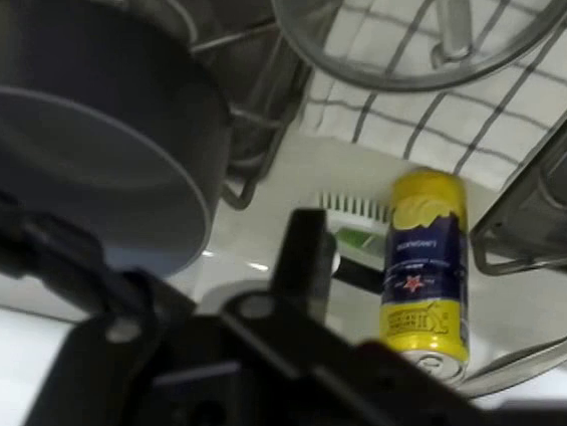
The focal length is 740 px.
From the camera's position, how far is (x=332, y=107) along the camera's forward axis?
1.589 ft

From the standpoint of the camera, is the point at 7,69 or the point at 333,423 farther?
the point at 7,69

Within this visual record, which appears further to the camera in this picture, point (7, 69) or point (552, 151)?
point (552, 151)

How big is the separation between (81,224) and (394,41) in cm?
23.0

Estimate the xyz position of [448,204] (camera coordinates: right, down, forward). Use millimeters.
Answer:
(116, -6, 511)

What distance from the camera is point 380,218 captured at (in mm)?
557

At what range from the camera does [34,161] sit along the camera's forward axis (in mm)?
504

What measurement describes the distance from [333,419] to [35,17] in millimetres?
337

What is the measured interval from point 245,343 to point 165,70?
306 millimetres

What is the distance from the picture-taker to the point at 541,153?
1.633ft

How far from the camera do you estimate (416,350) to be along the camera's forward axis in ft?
1.506

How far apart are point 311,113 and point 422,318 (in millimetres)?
153

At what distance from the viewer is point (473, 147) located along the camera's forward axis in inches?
19.69

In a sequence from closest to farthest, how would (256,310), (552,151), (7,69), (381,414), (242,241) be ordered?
(381,414) → (256,310) → (7,69) → (552,151) → (242,241)

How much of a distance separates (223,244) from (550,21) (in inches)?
12.27

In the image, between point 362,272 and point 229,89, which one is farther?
point 362,272

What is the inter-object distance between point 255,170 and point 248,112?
64 millimetres

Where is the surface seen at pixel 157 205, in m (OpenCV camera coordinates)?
(-0.079, -0.005, 0.483)

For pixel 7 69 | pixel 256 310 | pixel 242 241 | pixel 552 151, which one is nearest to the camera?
pixel 256 310

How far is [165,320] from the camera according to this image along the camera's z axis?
0.420 feet

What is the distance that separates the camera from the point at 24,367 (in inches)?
19.34

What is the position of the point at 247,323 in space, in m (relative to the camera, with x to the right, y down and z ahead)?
(-0.005, 0.016, 0.114)

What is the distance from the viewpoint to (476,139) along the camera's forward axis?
1.617 feet
